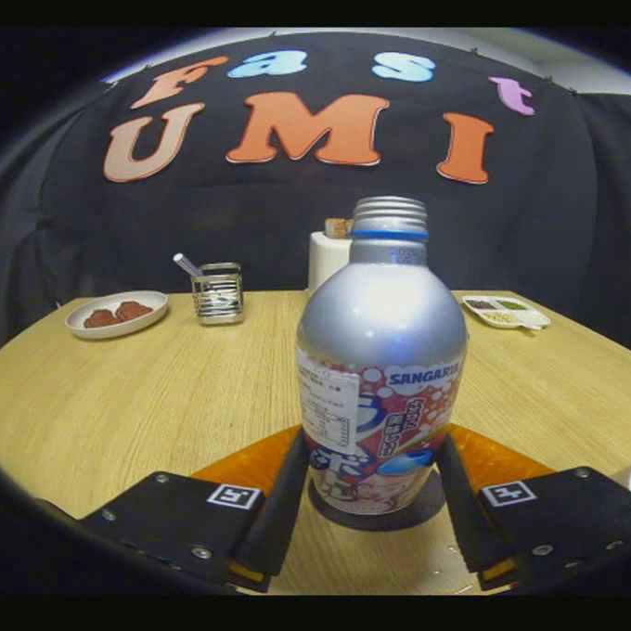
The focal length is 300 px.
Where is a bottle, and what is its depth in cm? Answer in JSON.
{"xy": [380, 328], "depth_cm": 9.4}
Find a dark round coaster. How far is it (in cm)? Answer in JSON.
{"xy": [373, 526], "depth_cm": 13.8}
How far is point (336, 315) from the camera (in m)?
0.10
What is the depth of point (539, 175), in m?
0.59
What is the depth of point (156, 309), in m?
0.39
